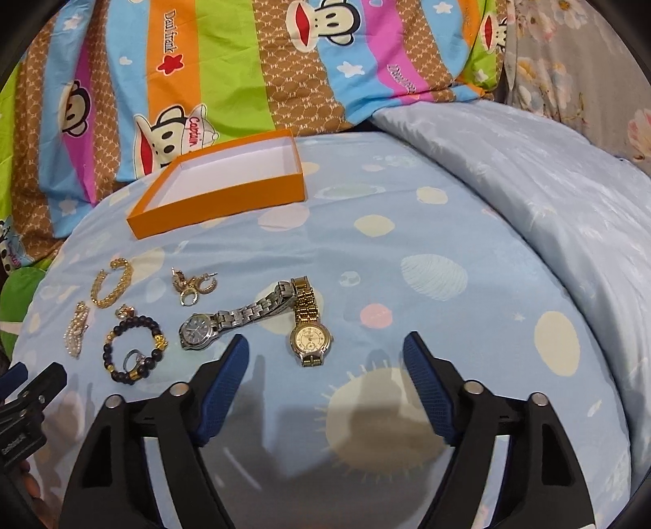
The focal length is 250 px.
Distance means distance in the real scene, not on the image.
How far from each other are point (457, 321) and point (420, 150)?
1.019 feet

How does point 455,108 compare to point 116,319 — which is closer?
point 116,319

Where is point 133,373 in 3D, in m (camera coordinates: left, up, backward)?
(0.132, -0.068, -0.125)

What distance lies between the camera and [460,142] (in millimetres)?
290

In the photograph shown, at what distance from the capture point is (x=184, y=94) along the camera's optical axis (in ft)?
1.296

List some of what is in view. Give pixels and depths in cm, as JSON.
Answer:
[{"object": "silver watch", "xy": [228, 320], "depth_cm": 15.3}, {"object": "gold watch", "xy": [310, 330], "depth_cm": 14.2}]

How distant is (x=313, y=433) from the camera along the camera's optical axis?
108 millimetres

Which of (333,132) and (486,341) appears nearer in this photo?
(486,341)

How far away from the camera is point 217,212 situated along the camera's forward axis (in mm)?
240

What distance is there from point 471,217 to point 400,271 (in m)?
0.114

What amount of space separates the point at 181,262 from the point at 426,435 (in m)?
0.225

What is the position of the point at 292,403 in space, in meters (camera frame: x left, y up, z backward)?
(0.018, -0.068, -0.119)

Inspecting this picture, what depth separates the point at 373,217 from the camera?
0.223m

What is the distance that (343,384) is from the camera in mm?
125

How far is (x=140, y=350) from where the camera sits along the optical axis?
0.142 meters

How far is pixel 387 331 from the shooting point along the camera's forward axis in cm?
14.4

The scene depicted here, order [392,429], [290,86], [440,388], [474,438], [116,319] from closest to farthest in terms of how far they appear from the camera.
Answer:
1. [474,438]
2. [440,388]
3. [392,429]
4. [116,319]
5. [290,86]

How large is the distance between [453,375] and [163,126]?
24.87 inches
